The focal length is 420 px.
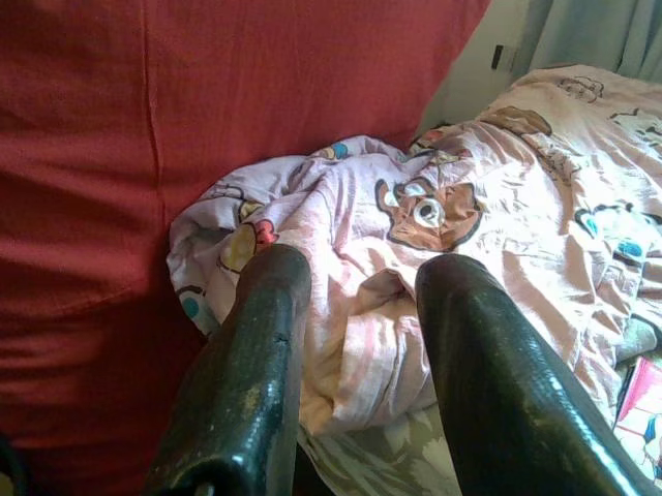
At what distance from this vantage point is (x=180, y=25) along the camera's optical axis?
331 millimetres

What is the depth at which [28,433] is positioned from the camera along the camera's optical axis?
1.571 feet

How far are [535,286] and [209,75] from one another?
390mm

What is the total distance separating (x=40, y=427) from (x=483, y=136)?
2.646 feet

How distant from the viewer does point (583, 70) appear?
101.8cm

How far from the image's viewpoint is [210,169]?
0.49 meters

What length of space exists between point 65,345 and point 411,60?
57.8cm

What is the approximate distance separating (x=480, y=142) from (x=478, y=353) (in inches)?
30.88

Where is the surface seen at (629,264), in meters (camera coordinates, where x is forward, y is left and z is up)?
(0.469, -0.332, -0.019)

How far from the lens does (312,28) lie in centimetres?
43.8

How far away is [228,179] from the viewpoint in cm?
51.7

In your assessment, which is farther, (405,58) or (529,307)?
(405,58)

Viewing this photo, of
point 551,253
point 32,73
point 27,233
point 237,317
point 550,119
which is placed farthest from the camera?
point 550,119

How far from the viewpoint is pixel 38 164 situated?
32.0 centimetres

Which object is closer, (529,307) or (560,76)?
(529,307)

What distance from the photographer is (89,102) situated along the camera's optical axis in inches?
12.59

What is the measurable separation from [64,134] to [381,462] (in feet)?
1.33

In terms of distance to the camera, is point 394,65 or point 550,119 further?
point 550,119

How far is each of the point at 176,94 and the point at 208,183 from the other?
143 mm

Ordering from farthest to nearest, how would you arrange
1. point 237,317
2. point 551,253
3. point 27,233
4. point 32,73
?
1. point 551,253
2. point 27,233
3. point 32,73
4. point 237,317

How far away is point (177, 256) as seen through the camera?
49.1cm

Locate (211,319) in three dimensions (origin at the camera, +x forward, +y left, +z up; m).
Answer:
(0.461, 0.134, -0.079)

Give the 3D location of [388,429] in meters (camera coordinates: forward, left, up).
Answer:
(0.396, -0.052, -0.172)
